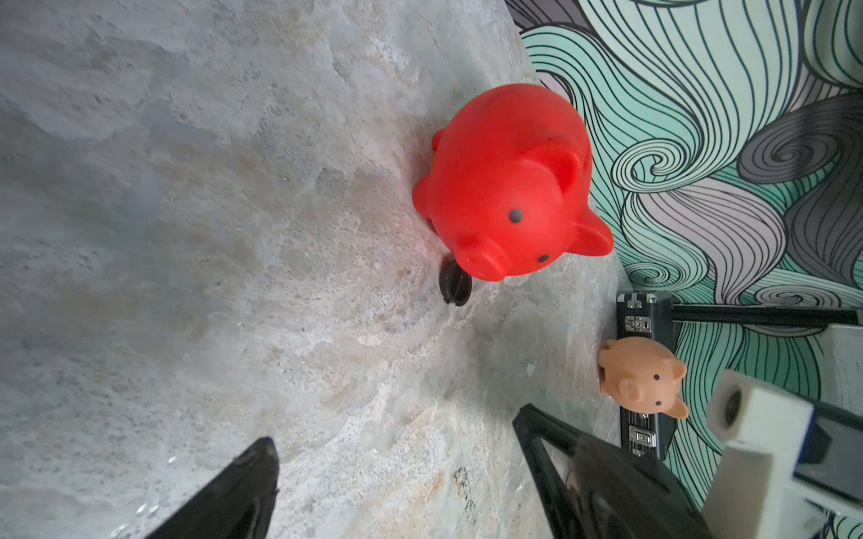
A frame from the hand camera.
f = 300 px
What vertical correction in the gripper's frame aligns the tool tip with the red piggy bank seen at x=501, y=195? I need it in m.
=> up by 0.051
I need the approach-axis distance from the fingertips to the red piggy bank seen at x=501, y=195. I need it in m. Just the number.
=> 0.100
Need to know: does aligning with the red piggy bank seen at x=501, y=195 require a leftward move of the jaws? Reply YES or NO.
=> NO.
